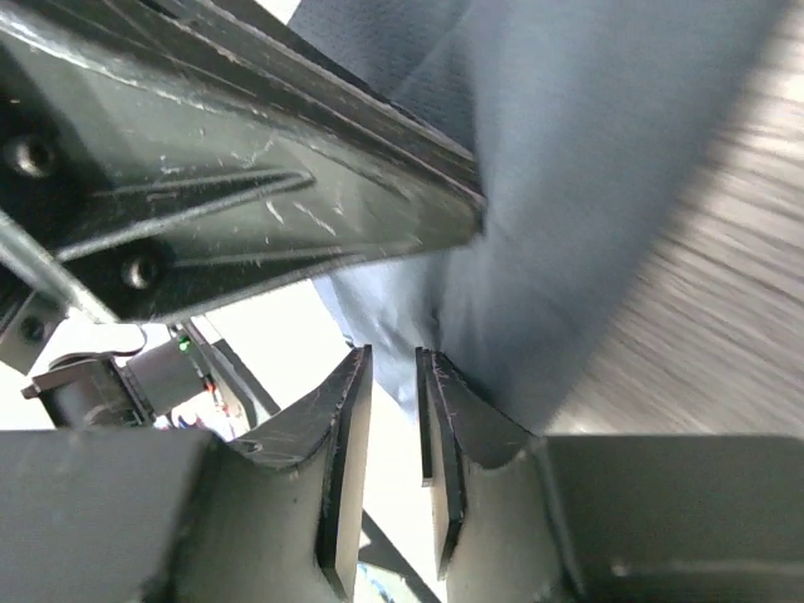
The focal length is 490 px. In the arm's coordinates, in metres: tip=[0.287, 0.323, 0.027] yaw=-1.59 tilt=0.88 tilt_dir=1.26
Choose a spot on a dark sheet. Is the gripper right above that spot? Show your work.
Dark sheet: pixel (587, 103)
Spot straight below the gripper: (419, 345)
Gap right in the picture ≈ 0.039 m
Gap up in the picture ≈ 0.082 m
Picture right, in the arm's axes = (cos(yaw), sin(yaw)) = (cos(-1.59), sin(-1.59)) = (-0.019, -1.000)
Picture up, in the arm's axes = (-sin(yaw), cos(yaw)) = (1.000, -0.019)
Move = gap right × picture right + gap up × picture up = 0.039 × (-0.019, -1.000) + 0.082 × (1.000, -0.019) = (0.081, -0.041) m
New position = tip + move = (0.287, 0.323) + (0.081, -0.041) = (0.368, 0.282) m
Distance to move = √(0.081² + (-0.041)²) = 0.091 m
Lined up (within 0.02 m)? 0.091 ≥ 0.02, so no
